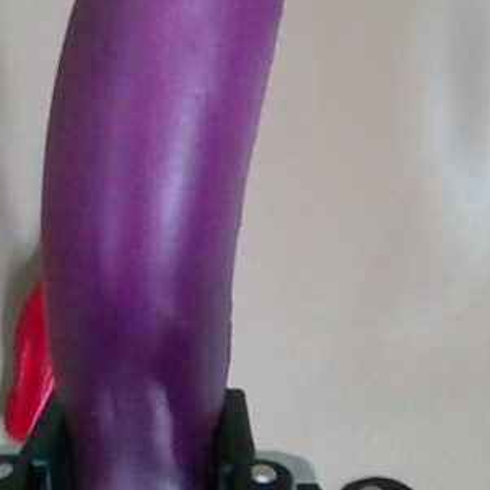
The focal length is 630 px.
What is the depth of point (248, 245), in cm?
36.7
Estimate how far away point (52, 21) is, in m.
0.300
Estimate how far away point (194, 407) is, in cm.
13.9
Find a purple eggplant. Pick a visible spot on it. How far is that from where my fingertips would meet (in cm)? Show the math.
Where the fingertips would meet: pixel (147, 449), depth ≈ 16.4 cm
Purple eggplant: pixel (170, 41), depth ≈ 11.1 cm
Forward = object depth - fingertip depth = 11.1 - 16.4 = -5.3 cm
Right of the fingertips ≈ 0.7 cm
Down from the fingertips ≈ -9.2 cm
Total distance = √(forward² + right² + down²) = √((-5.3)² + 0.7² + (-9.2)²) = 10.6 cm
